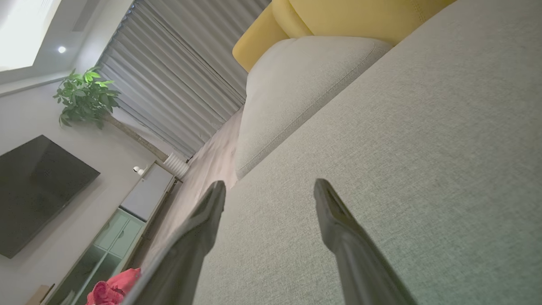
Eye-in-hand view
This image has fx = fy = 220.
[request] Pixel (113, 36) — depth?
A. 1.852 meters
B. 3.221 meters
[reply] B
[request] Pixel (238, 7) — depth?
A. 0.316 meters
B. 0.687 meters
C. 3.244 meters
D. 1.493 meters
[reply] C
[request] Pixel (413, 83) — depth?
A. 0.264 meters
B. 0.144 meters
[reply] A
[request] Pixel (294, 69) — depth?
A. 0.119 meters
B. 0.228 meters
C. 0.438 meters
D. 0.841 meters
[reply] D
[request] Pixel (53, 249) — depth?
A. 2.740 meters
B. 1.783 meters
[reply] B
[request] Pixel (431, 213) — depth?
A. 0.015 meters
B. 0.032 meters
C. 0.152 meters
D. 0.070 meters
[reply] C
